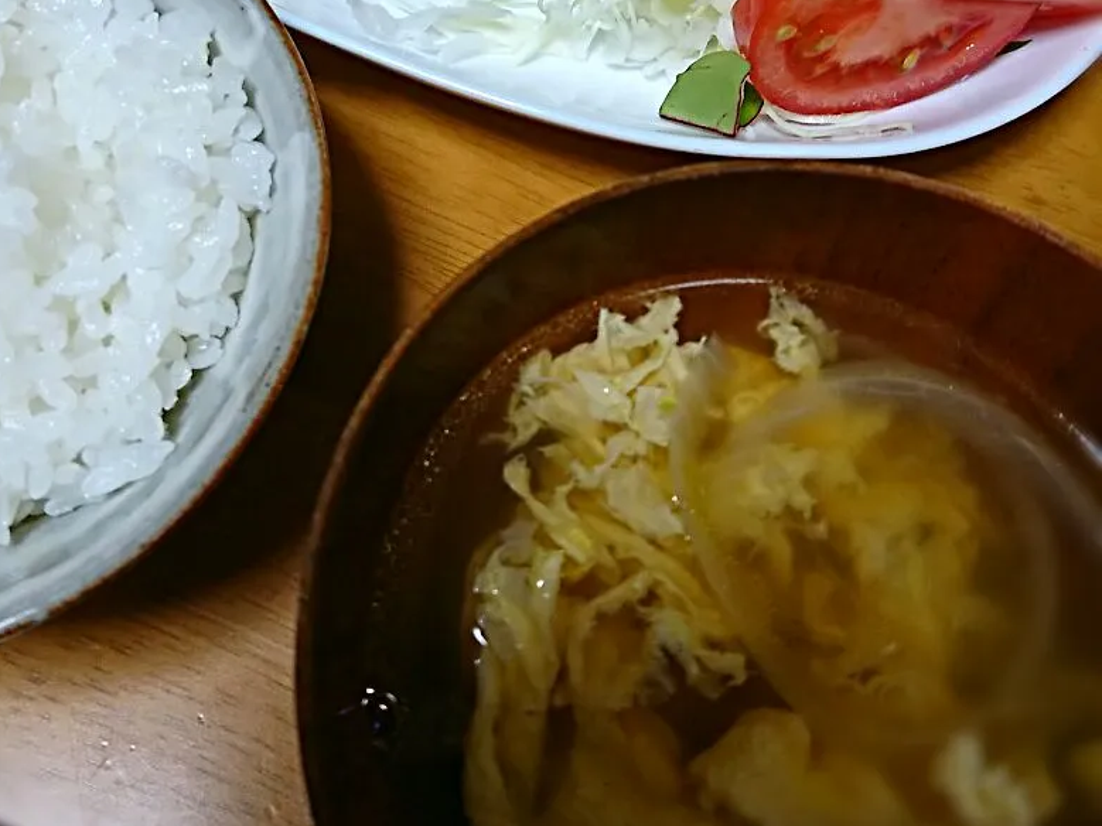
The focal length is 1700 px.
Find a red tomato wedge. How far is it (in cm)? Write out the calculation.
Position in the image: (863, 41)
Endpoints: (737, 41), (1019, 34)
Size in pixels = √((1019 - 737)² + (41 - 34)²) = 282 px
Real size ≈ 5.2 cm
Distance = focal length · real size / size in pixels = 1700 · 5.2 / 282 = 31.3 cm
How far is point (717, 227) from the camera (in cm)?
28.3
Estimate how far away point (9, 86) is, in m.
0.30
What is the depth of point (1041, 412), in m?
0.28
